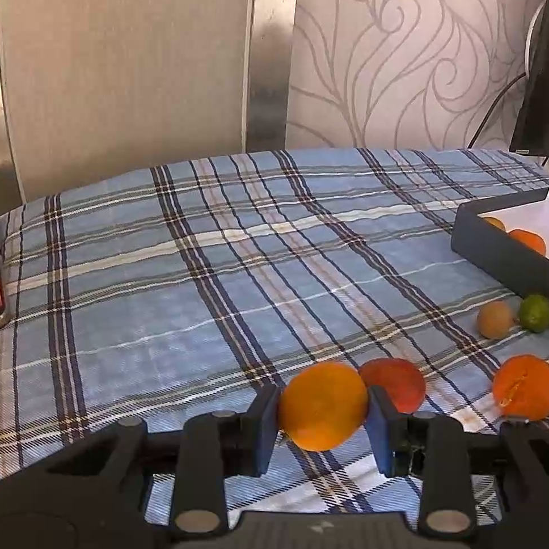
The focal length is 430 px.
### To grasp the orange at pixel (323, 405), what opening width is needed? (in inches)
1.2

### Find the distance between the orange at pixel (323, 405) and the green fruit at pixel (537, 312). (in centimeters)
20.5

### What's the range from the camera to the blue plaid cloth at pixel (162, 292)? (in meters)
0.270

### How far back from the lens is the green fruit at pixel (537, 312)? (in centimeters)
27.1

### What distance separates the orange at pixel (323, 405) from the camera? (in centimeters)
13.4

